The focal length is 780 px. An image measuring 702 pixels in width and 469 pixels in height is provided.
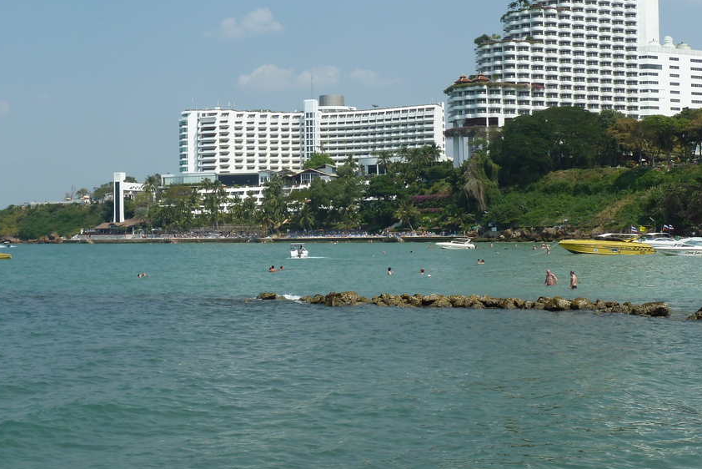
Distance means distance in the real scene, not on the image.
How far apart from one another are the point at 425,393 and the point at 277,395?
10.5 ft

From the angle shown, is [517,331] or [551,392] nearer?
[551,392]

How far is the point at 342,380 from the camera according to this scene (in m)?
18.4

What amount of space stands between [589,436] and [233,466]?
6.09 m

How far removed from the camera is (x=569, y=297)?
36.2 metres

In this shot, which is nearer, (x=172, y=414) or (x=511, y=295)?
(x=172, y=414)

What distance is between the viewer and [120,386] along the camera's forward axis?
17778mm

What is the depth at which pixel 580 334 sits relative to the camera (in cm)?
2517

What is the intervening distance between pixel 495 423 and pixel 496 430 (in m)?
0.43

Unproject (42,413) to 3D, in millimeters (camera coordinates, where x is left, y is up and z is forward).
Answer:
(6084, -3537, 15234)

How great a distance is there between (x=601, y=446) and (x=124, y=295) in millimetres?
33641

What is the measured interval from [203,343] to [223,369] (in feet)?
15.0

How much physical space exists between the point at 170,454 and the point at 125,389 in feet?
16.9

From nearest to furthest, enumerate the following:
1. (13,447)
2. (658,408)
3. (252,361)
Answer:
(13,447)
(658,408)
(252,361)

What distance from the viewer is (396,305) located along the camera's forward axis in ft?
110

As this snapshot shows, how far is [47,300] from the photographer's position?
131 feet

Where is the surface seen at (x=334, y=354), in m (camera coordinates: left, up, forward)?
(0.46, -3.34, 21.99)

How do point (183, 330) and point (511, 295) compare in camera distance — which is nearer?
point (183, 330)

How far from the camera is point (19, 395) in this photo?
55.8ft

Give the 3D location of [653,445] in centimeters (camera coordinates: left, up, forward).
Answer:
(-496, -346, 1330)

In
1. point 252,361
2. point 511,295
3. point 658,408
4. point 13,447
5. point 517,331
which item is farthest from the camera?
point 511,295

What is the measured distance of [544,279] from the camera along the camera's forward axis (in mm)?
47528

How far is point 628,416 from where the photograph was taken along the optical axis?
596 inches
